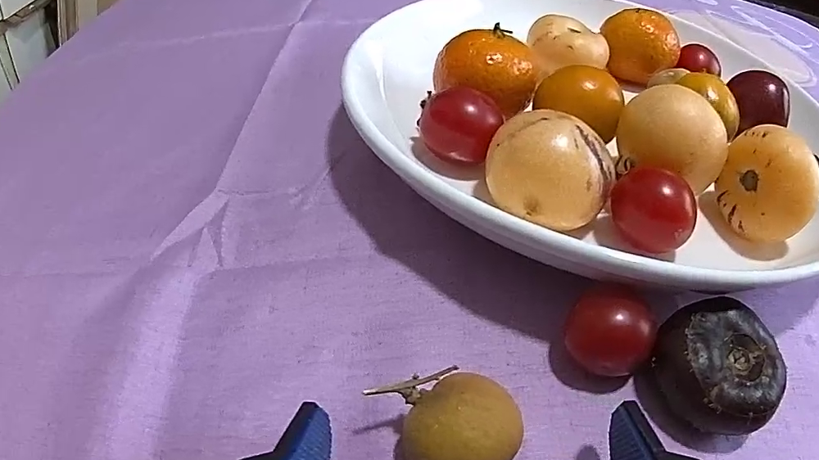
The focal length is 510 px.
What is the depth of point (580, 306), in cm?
14.3
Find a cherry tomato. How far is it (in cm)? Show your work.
Pixel: (609, 331)
Opposite edges: (595, 376), (624, 287)
Size in pixels = √((624 - 595)² + (376 - 287)²) = 94 px
Physical size ≈ 2.7 cm
Distance = focal length × physical size / size in pixels = 510 × 2.7 / 94 = 14.6 cm
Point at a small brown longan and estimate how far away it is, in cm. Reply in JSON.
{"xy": [463, 431], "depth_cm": 11.3}
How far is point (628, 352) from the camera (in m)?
0.136
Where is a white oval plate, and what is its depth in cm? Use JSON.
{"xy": [380, 83], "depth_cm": 21.0}
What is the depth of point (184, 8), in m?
0.373
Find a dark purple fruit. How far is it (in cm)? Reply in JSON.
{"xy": [720, 366], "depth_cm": 13.0}
